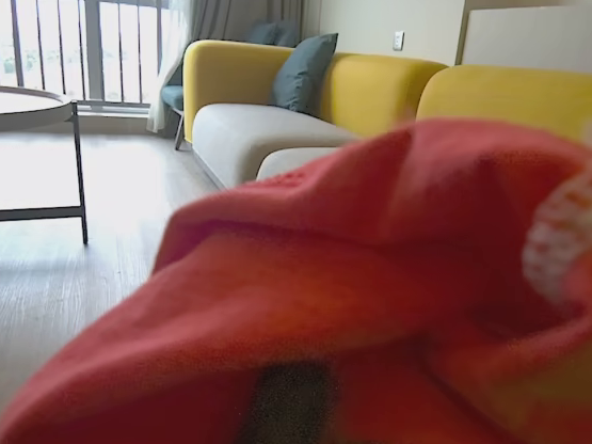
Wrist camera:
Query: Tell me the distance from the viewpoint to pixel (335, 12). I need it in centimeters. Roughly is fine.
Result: It's 302 centimeters away.
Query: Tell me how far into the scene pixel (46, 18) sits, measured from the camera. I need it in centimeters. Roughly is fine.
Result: 328 centimeters from the camera.
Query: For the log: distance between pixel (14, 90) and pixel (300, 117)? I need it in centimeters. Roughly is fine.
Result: About 102 centimeters apart.
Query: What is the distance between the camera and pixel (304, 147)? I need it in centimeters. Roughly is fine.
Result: Its depth is about 180 centimeters.
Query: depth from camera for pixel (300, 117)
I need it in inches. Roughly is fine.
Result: It's roughly 86 inches from the lens.
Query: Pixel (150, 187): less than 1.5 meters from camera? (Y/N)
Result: N
